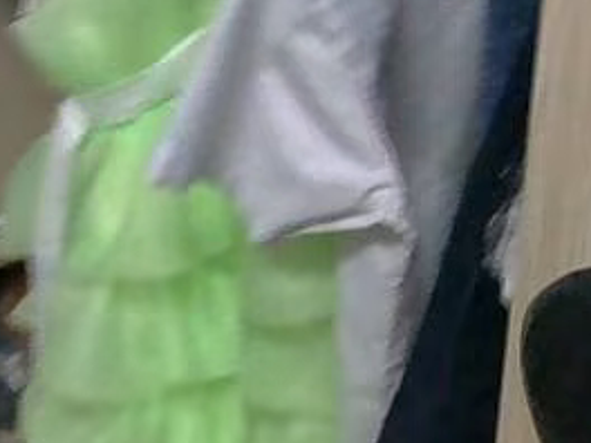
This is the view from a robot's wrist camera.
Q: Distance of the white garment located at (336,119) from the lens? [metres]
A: 0.467 m.
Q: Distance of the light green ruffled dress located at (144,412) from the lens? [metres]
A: 0.718 m.
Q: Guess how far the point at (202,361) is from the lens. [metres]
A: 0.689 m.
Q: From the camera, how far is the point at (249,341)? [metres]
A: 0.636 m.
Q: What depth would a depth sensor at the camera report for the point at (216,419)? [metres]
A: 0.709 m.
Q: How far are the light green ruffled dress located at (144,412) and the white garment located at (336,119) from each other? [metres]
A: 0.352 m.
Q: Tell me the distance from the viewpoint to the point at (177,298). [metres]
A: 0.674 m.
